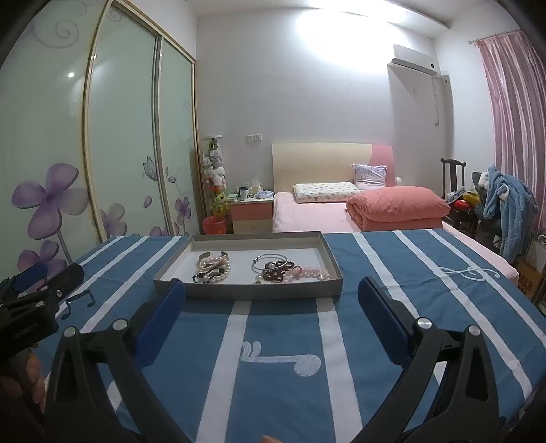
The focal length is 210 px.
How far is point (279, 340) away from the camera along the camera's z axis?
0.791ft

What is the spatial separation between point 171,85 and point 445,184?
3.179 metres

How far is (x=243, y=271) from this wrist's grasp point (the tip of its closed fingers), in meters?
0.291

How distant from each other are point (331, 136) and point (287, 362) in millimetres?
2396

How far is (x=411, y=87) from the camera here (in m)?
1.898

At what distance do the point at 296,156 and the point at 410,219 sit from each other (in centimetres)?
143.9

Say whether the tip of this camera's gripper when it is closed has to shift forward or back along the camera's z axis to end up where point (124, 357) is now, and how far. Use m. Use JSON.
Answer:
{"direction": "back", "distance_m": 0.085}

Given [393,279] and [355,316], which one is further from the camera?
[393,279]

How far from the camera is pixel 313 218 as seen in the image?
5.137 ft

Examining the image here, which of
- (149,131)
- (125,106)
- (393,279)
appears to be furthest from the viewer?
(149,131)

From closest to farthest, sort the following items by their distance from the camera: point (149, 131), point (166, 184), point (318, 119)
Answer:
point (149, 131)
point (166, 184)
point (318, 119)

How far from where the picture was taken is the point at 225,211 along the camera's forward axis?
2.288m

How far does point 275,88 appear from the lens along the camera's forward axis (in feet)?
6.722

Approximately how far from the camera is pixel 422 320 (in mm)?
61

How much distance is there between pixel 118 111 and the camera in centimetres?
93.1

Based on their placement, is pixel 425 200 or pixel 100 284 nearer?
pixel 100 284

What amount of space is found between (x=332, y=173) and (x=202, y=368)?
7.590 ft

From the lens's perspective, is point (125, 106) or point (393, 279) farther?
point (125, 106)

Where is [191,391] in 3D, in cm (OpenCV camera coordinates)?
(-8.8, 18.7, 16.1)

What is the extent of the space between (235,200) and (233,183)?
1.052 ft

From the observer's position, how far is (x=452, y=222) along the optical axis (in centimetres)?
165.8

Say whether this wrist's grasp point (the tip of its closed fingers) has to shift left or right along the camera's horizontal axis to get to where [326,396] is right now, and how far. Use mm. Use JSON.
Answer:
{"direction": "right", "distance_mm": 55}

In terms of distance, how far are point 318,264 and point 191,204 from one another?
2.013 meters

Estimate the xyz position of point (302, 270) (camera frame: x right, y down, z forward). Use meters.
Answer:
(0.056, 0.088, 0.374)

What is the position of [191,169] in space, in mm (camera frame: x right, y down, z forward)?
(-887, -580, 2137)

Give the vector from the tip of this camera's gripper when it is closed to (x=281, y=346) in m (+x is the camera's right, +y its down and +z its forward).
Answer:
(0.010, 0.119, 0.102)

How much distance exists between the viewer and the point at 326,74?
1959 mm
